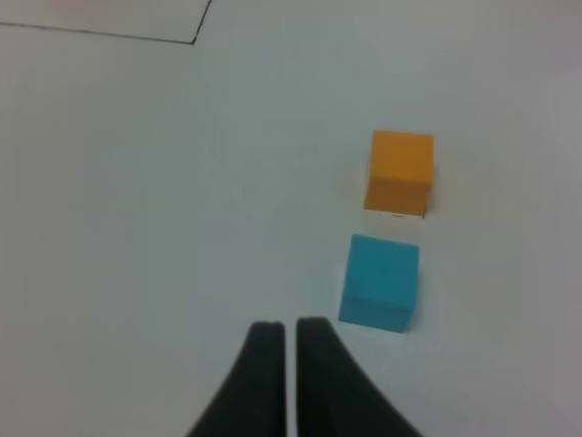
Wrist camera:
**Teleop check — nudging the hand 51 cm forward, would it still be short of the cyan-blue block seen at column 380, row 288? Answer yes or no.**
no

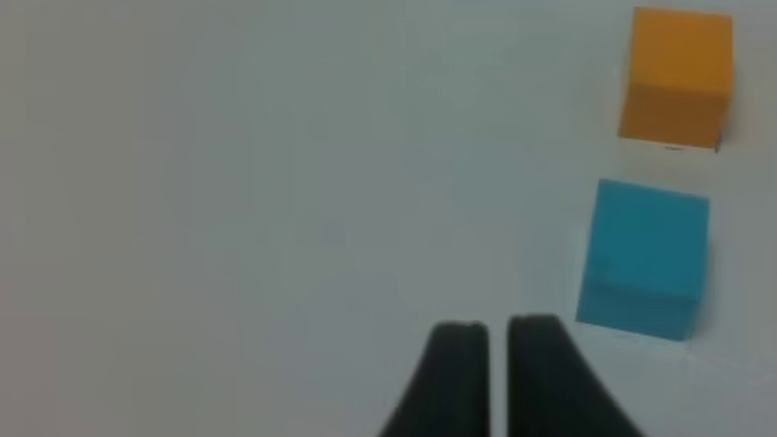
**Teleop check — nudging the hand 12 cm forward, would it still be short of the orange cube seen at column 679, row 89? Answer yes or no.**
yes

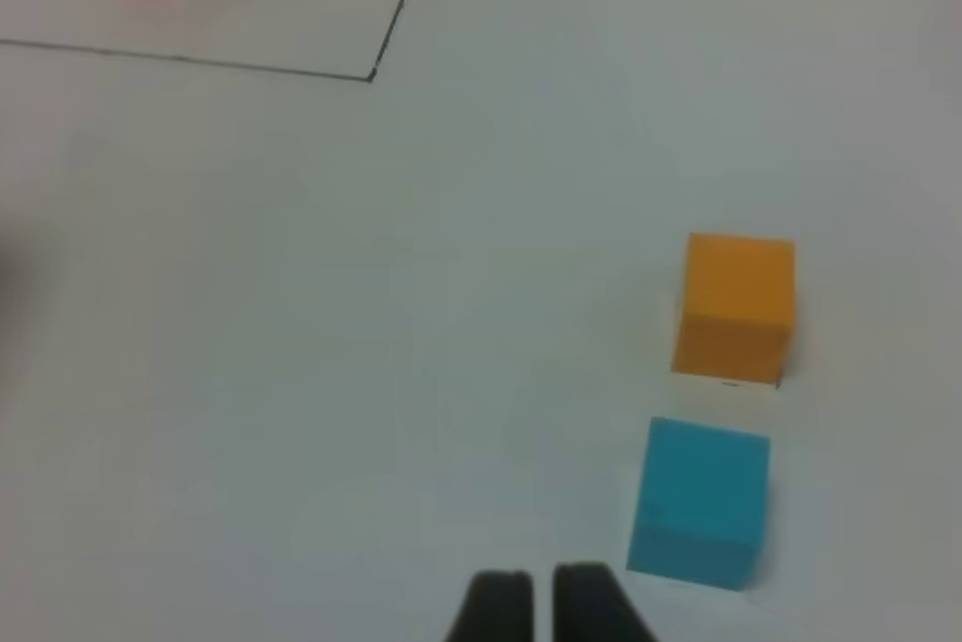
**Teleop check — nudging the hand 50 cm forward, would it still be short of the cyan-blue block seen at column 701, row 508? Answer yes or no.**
no

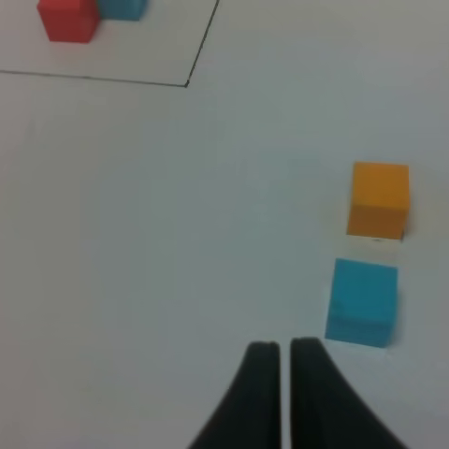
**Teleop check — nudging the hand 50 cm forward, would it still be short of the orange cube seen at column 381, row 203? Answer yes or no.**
no

